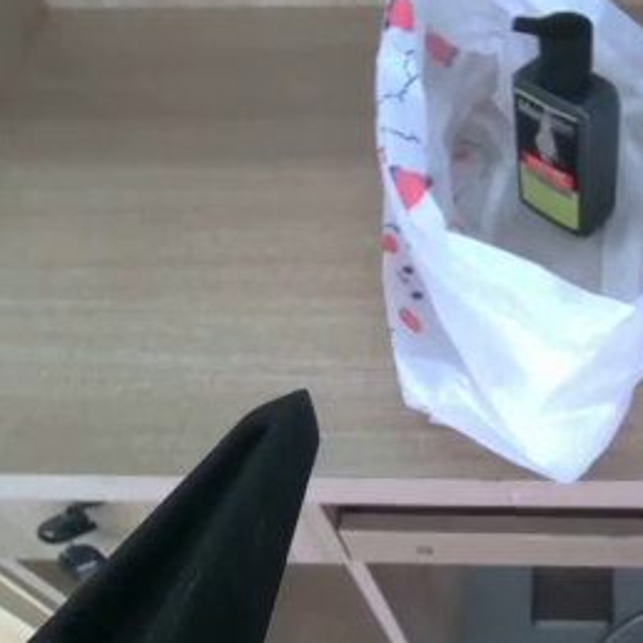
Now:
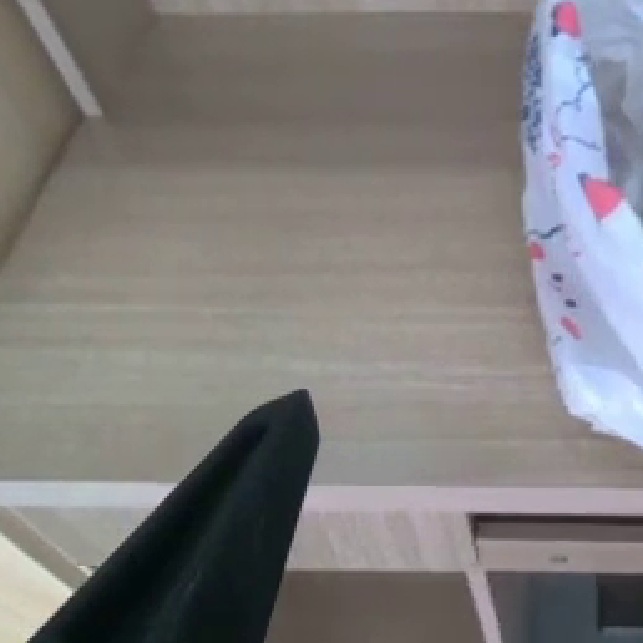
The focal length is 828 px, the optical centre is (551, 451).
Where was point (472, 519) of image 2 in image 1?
[330, 510]
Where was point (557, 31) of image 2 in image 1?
[389, 24]
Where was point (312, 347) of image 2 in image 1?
[168, 340]
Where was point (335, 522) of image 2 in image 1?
hidden
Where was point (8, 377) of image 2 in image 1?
out of view
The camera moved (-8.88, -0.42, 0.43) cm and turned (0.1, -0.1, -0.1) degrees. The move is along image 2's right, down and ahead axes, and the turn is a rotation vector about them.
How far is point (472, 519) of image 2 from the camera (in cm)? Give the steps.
In image 1: (330, 510)
Lens distortion: small
Corrected for the turn = (330, 510) rotated by (-0.1, 0.1, 0.1) degrees = (331, 511)
Parallax in x = 331 − 472 = -141 px
Pixels from centre = 331 − 551 = -220 px
Depth = (focal length × move right − pixels from centre × move ahead) ÷ parallax = (828 × (-8.88) − (-220) × 0.43) ÷ (-141) = (-7352.64 − (-94.6)) ÷ (-141) = -7258.04 ÷ (-141) = 51.5 cm
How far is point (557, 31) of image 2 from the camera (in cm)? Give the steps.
In image 1: (389, 24)
Lens distortion: small
Corrected for the turn = (389, 24) rotated by (-0.1, 0.1, 0.1) degrees = (391, 26)
Parallax in x = 391 − 557 = -166 px
Pixels from centre = 391 − 551 = -160 px
Depth = (focal length × move right − pixels from centre × move ahead) ÷ parallax = (828 × (-8.88) − (-160) × 0.43) ÷ (-166) = (-7352.64 − (-68.8)) ÷ (-166) = -7283.84 ÷ (-166) = 43.9 cm
